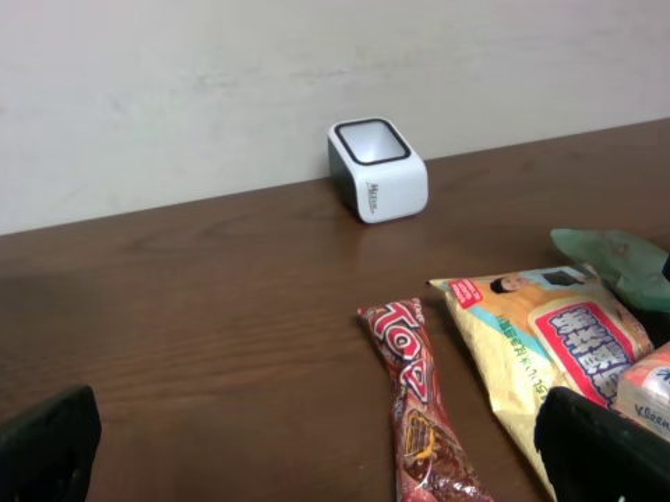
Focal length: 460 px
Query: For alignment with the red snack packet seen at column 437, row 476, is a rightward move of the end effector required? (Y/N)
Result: Y.
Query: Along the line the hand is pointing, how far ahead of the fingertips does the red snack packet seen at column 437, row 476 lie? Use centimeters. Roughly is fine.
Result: 9 centimeters more.
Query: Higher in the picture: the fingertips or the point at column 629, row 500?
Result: The fingertips are higher in the picture.
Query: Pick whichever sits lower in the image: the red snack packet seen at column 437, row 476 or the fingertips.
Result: In the image, the red snack packet seen at column 437, row 476 appears lower than the fingertips.
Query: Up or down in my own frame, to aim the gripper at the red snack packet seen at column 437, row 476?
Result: The gripper should go down.
